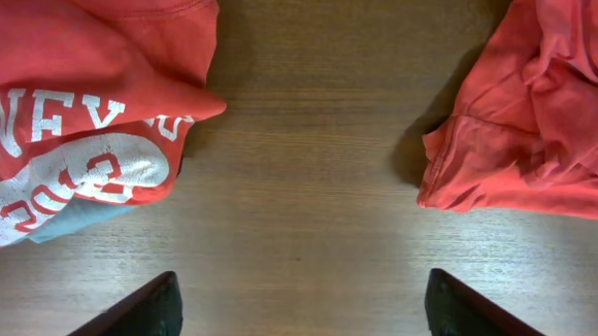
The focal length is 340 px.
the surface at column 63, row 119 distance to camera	19.0cm
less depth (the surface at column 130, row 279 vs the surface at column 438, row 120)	the surface at column 438, row 120
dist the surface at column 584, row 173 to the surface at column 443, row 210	11.9cm
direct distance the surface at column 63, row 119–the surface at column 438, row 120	27.0cm
